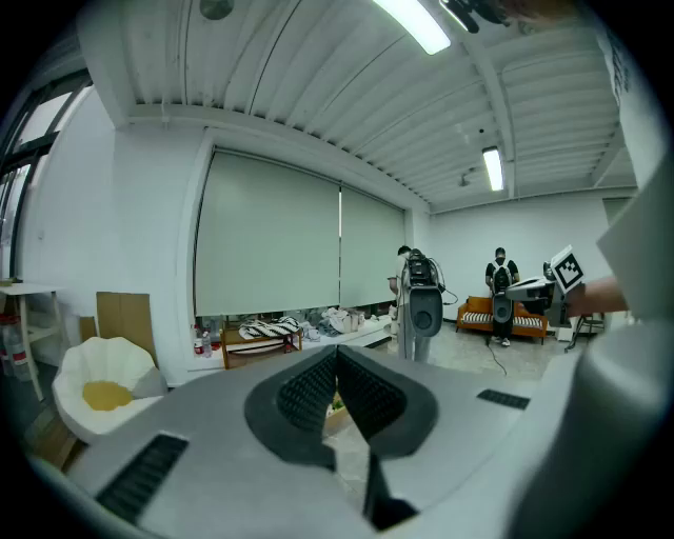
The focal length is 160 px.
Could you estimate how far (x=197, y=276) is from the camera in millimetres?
1266

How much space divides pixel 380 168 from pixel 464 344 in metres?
3.277

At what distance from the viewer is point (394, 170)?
229.8 cm

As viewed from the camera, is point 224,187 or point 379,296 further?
point 379,296

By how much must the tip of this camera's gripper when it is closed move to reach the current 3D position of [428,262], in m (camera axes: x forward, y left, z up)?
(1.312, -0.887, 0.121)

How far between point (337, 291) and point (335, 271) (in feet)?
0.934

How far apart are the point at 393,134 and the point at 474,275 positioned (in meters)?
3.273

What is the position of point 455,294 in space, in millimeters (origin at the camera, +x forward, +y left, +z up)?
(3217, -2812, -584)

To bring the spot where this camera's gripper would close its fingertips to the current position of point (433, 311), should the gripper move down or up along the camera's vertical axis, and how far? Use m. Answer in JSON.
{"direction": "down", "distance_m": 0.317}

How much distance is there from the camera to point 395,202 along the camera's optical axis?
2901 mm

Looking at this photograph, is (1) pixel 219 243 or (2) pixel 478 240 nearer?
(1) pixel 219 243

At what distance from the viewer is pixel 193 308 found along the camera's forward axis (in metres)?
1.215

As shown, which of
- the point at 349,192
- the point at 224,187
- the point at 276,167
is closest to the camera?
the point at 224,187

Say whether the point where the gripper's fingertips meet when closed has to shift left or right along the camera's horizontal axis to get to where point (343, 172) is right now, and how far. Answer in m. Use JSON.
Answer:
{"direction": "right", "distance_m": 0.101}

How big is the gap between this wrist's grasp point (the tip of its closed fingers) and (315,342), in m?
1.879

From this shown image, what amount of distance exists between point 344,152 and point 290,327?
7.576 ft

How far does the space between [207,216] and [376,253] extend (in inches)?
95.52

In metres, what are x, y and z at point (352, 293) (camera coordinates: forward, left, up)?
(2.368, -0.243, -0.357)

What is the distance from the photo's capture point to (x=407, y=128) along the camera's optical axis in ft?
4.673

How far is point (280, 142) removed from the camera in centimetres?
148.7

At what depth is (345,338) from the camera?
2030 mm

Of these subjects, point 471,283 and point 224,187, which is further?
point 471,283

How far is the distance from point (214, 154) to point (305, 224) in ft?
4.514

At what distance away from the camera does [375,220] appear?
268.0cm

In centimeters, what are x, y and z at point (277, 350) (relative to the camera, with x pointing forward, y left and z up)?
(143.9, 58.5, -80.7)

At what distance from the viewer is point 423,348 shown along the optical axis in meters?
1.459

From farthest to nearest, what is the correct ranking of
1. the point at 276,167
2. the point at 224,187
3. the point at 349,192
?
the point at 349,192, the point at 276,167, the point at 224,187
